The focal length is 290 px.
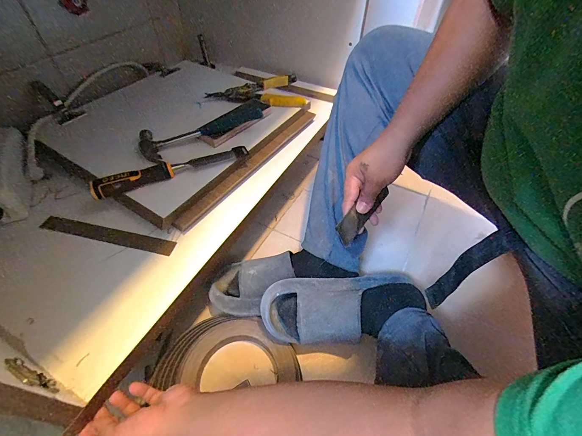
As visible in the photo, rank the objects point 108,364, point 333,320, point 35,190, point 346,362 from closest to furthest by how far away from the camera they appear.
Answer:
point 108,364, point 333,320, point 346,362, point 35,190

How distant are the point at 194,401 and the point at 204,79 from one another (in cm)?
72.3

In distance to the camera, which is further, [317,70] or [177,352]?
[317,70]

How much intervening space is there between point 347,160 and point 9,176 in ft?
1.980

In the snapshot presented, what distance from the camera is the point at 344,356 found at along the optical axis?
501 mm

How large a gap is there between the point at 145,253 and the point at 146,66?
49.4cm

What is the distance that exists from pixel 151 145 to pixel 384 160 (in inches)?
16.80

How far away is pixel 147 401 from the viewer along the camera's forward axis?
0.378m

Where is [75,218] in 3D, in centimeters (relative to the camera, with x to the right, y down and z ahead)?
(-37.9, 0.0, 51.3)

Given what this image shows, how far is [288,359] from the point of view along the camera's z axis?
18.64 inches

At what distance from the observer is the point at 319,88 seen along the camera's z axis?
2.557ft

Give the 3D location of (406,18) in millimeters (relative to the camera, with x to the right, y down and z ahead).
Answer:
(248, -428, 625)

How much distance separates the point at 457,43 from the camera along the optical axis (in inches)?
14.31

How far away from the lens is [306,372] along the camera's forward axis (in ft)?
1.574

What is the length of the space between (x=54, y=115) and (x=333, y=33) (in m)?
0.655

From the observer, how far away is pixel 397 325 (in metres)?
0.411

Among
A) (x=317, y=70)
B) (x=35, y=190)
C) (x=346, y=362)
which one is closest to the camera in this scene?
(x=346, y=362)

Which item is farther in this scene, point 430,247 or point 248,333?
point 430,247

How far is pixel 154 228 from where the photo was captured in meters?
0.494

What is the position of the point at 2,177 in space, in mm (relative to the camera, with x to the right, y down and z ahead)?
(-510, -72, 515)

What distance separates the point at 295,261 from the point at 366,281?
0.414 ft

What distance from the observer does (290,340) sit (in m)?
0.472

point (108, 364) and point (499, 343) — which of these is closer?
point (108, 364)
